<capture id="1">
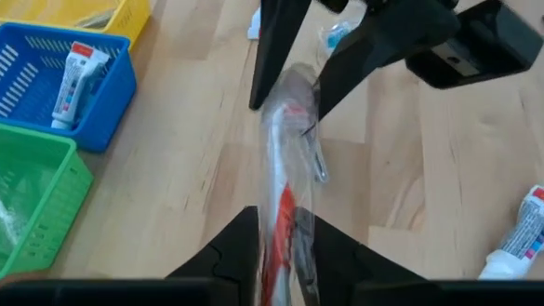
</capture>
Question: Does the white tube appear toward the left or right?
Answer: right

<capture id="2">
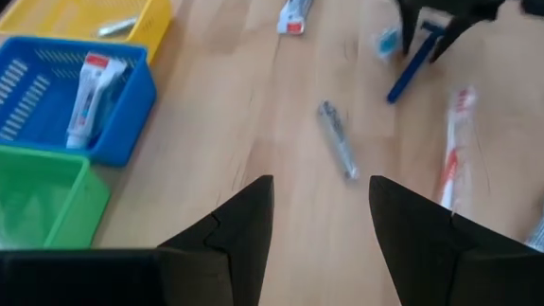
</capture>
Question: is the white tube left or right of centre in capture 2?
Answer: left

